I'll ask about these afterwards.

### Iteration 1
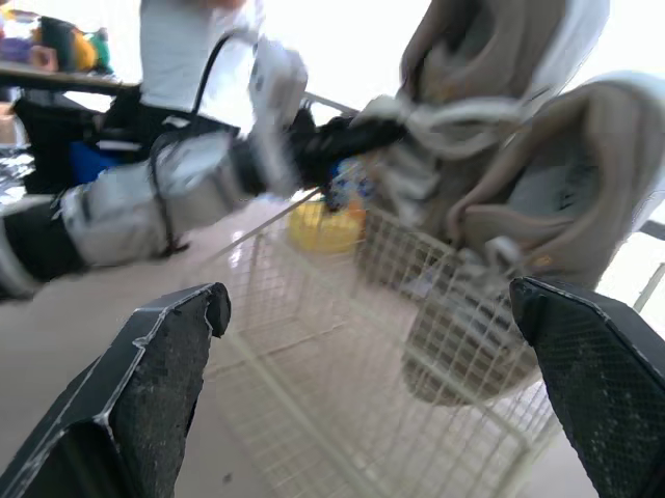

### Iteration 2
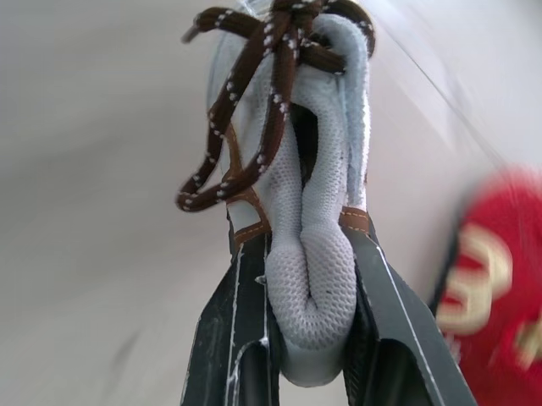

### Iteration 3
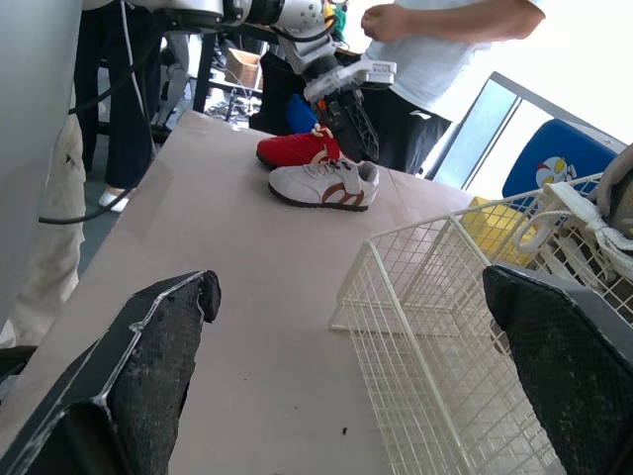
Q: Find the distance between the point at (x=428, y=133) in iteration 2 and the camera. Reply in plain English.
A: Roughly 245 mm.
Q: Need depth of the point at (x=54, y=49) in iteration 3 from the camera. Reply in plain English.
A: The camera is 271 mm from the point at (x=54, y=49) in iteration 3.
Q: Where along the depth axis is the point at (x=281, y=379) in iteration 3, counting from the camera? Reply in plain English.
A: 314 mm from the camera.
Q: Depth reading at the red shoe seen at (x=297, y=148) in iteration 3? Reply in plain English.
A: Approximately 580 mm.
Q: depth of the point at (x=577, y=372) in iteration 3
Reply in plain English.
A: Roughly 70 mm.
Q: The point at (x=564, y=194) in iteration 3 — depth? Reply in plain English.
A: Close to 297 mm.
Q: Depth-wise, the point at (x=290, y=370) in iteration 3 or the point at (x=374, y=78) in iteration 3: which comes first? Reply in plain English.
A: The point at (x=290, y=370) in iteration 3 is in front.
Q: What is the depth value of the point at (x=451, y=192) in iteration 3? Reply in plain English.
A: That's 753 mm.
